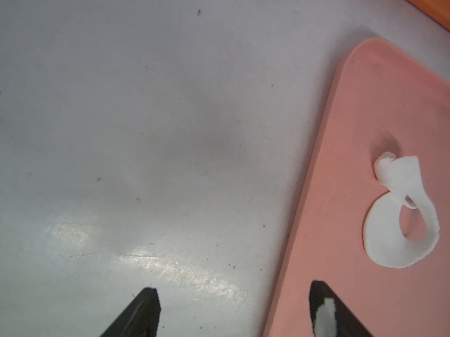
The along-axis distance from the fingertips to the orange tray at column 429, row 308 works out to 9.7 cm.
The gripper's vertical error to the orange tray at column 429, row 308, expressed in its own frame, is 16.5 cm down.
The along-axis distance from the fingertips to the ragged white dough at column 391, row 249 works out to 8.8 cm.
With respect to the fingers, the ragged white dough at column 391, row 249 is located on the right.
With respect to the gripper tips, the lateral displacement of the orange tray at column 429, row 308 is 25.1 cm right.
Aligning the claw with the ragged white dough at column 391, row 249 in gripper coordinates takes 16.1 cm right and 6.5 cm down.
